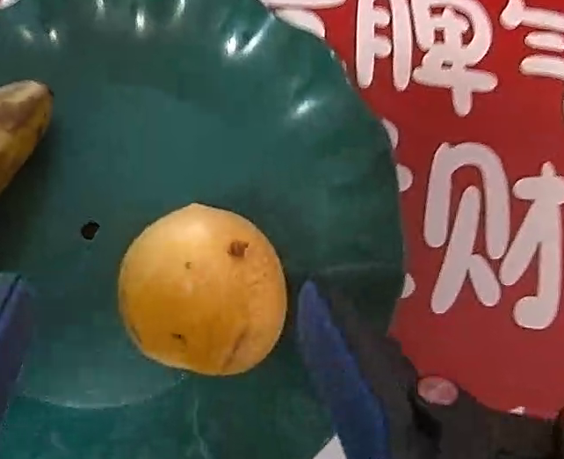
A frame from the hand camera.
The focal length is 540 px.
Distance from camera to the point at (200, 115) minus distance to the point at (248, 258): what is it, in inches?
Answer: Around 2.3 inches.
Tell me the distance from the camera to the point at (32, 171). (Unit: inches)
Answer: Around 8.3 inches.
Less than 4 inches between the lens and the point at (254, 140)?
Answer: Nope.
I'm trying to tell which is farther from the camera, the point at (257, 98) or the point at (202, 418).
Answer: The point at (257, 98).
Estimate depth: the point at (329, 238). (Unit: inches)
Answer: Around 7.8 inches.
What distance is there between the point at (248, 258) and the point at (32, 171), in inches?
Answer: Around 4.5 inches.
